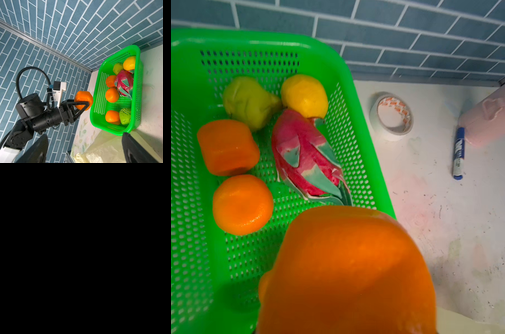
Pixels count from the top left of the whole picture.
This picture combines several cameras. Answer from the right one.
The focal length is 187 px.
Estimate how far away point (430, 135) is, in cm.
43.7
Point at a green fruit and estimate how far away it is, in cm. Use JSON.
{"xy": [247, 101], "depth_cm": 26.2}
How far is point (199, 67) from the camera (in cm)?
25.3
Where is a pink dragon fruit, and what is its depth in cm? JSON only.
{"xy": [303, 156], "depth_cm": 24.4}
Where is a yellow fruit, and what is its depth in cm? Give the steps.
Pixel: (305, 95)
Opposite edges: (283, 83), (328, 107)
Size in pixels = √((328 − 283)² + (107 − 83)²) = 51 px
True size ≈ 7.5 cm
Depth = focal length × true size / size in pixels = 187 × 7.5 / 51 = 27.5 cm
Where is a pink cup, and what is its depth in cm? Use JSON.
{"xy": [486, 121], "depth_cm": 40.8}
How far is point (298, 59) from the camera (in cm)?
28.8
